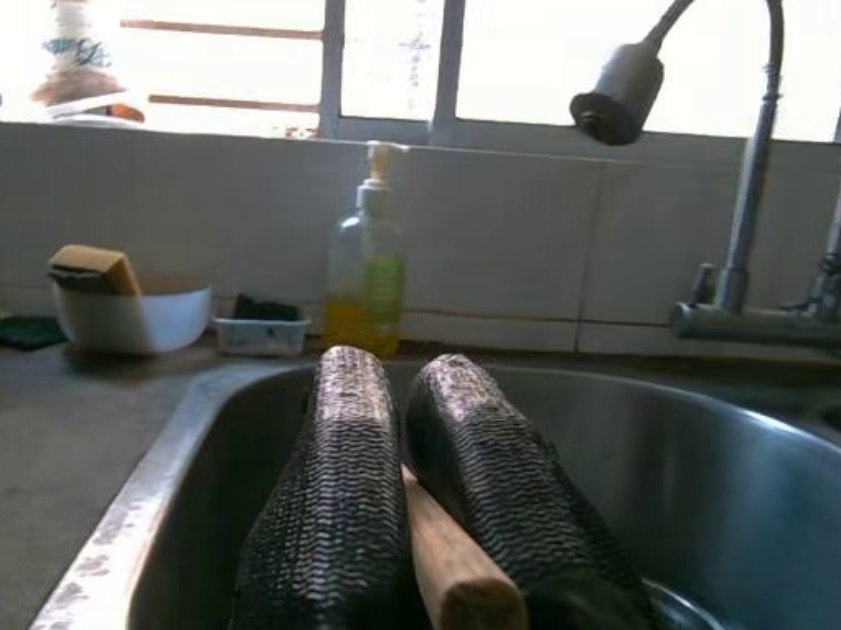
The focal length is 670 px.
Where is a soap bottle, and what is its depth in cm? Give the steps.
Position in the image: (365, 263)
Edge pixels: (331, 245), (400, 251)
Apparent span = √((400 − 331)² + (251 − 245)²) = 69 px
True span ≈ 6.1 cm
Distance = focal length × true span / apparent span = 670 × 6.1 / 69 = 59.2 cm
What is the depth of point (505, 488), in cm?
6.5
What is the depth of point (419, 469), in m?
0.084
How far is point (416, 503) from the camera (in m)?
0.072
